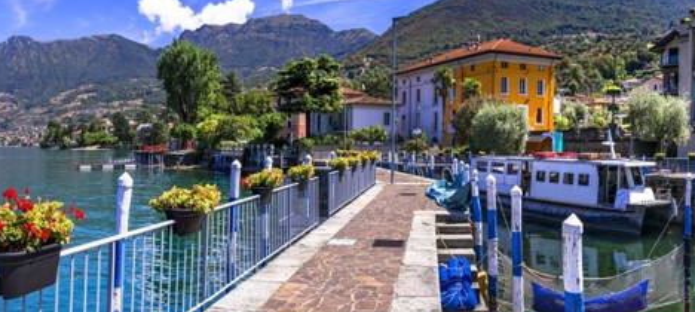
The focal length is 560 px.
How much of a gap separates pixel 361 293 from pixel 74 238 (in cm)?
1858

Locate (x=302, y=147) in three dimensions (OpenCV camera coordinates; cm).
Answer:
(-429, -76, 5323)

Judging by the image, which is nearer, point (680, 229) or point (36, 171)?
point (680, 229)

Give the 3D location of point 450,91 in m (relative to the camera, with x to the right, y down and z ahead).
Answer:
(10.15, -6.33, 55.28)

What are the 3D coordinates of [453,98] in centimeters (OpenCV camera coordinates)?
(1043, -560, 5520)

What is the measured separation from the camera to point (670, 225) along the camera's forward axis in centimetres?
2731

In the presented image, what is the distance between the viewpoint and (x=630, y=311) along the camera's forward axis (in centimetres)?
1172

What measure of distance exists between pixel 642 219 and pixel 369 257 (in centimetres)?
2026

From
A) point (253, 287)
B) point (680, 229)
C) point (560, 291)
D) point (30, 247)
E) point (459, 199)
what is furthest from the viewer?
point (680, 229)

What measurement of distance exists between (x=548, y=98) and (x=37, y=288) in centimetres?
5541

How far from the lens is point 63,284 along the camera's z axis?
607 inches

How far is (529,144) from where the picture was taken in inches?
1936

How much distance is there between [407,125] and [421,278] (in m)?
56.1

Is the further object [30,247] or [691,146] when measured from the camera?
[691,146]

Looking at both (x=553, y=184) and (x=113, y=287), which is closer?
(x=113, y=287)

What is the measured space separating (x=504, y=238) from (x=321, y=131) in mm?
41559

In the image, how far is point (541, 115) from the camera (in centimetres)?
5446

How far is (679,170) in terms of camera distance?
1269 inches

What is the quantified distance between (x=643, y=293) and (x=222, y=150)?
6225cm

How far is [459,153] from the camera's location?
46724 mm

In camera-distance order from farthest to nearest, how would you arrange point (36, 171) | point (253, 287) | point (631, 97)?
point (36, 171), point (631, 97), point (253, 287)

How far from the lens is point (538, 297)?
1161 centimetres

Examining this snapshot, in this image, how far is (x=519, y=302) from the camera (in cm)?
901
